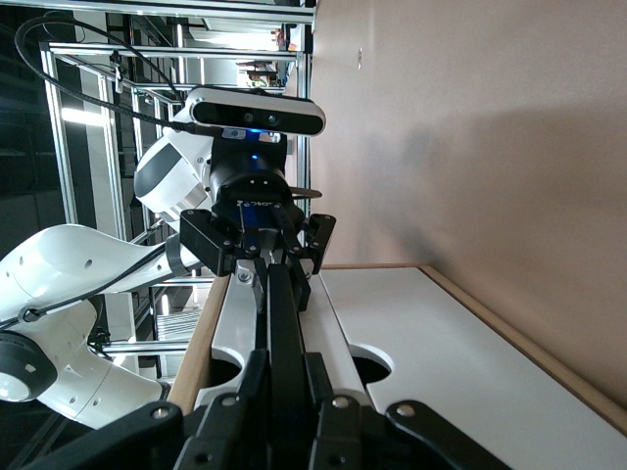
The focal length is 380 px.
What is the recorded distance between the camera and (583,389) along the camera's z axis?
0.596 ft

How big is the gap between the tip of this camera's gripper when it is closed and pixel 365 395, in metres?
0.042

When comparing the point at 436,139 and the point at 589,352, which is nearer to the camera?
the point at 589,352

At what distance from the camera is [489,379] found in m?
0.191

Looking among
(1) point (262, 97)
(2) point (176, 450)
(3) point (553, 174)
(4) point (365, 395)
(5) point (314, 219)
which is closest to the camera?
(2) point (176, 450)

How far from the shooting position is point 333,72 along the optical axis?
86.8 cm

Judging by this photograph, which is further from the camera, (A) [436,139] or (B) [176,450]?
(A) [436,139]

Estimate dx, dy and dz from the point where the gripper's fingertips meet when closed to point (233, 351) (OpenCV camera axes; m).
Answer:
(-0.034, 0.002, 0.042)

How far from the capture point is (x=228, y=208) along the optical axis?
0.934ft

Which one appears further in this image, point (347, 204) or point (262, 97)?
point (347, 204)

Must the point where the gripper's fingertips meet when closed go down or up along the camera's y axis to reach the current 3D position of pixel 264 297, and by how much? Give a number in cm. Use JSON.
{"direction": "up", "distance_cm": 2.5}

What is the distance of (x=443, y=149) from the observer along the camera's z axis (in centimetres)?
34.5

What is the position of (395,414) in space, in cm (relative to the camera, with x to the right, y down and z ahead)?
(2.3, 5.2, 11.0)

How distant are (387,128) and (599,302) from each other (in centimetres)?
36.8

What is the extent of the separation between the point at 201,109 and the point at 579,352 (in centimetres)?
27.4

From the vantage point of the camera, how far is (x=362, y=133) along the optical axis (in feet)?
2.048

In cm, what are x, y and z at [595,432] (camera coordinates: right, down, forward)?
(11.6, 8.2, 15.6)

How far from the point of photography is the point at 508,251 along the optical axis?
25.4 centimetres

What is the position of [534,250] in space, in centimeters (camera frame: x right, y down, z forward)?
(13.3, 0.8, 22.9)

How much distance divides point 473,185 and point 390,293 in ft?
0.350

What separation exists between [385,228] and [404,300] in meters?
0.239

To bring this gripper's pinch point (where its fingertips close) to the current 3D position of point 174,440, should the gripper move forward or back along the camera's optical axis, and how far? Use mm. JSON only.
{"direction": "back", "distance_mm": 59}

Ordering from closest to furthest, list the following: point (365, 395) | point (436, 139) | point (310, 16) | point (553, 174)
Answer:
point (365, 395) < point (553, 174) < point (436, 139) < point (310, 16)

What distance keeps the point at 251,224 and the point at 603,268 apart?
0.679ft

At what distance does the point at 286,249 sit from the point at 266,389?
0.131 m

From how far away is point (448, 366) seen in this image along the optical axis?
20.0 cm

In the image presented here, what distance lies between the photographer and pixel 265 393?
0.138 m
